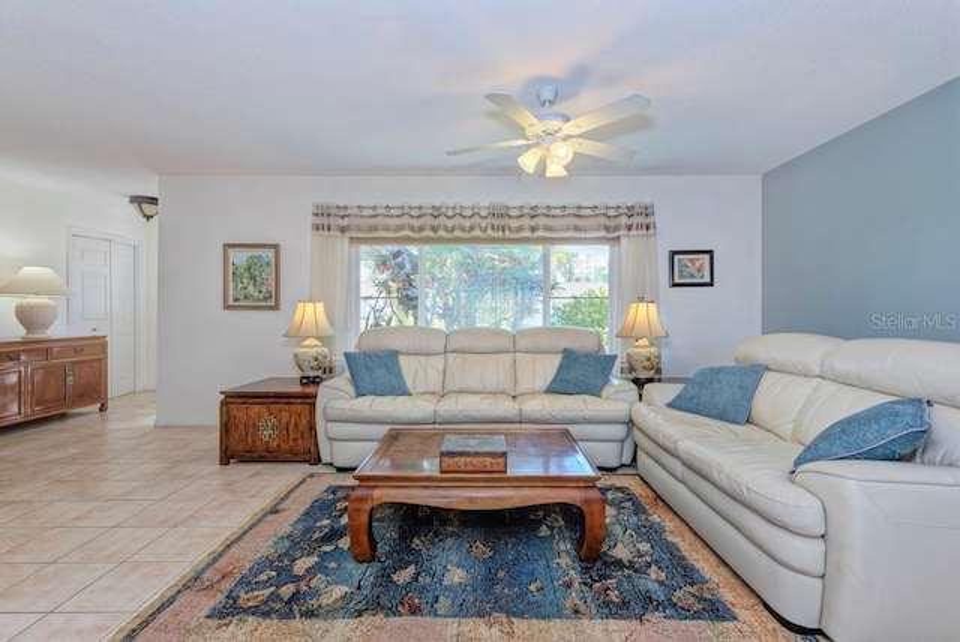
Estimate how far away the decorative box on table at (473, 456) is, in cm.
214.5
